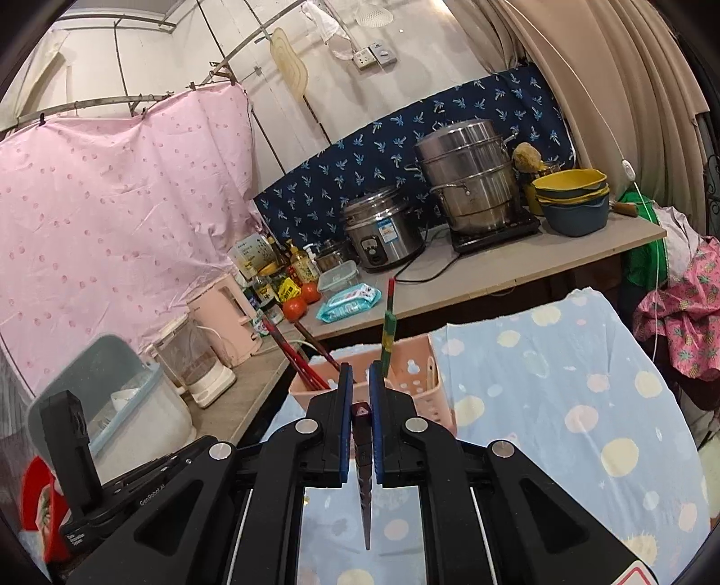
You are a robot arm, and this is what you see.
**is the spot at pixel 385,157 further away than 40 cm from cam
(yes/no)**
yes

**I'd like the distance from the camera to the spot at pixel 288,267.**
about 116.8 cm

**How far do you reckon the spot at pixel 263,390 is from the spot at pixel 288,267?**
about 69.4 cm

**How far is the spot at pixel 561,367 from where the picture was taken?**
about 33.0 cm

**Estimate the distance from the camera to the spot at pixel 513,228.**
about 69.0 cm

